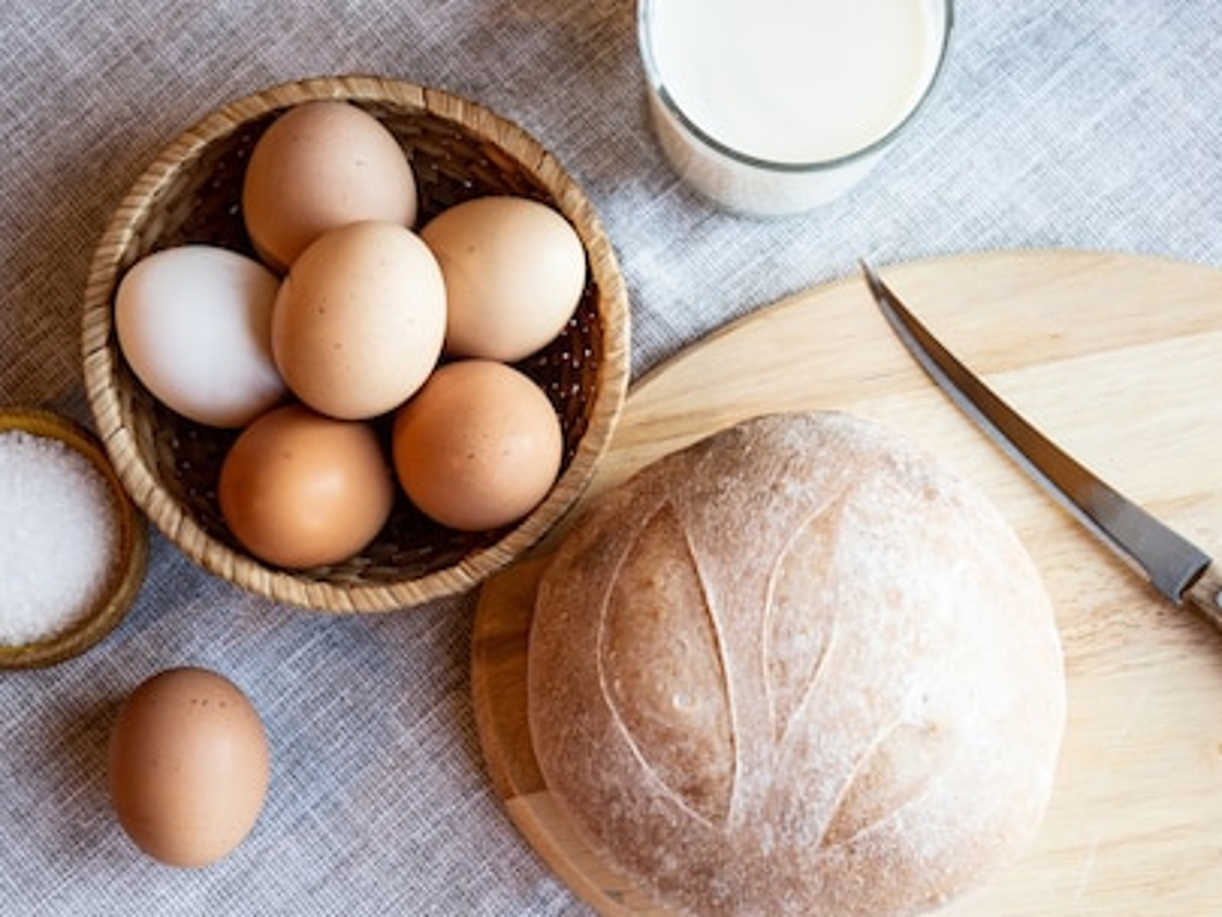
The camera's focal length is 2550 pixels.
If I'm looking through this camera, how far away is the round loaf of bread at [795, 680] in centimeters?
68 cm

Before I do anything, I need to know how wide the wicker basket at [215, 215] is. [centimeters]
15 cm

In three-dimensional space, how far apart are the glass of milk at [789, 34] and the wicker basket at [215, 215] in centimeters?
17 cm

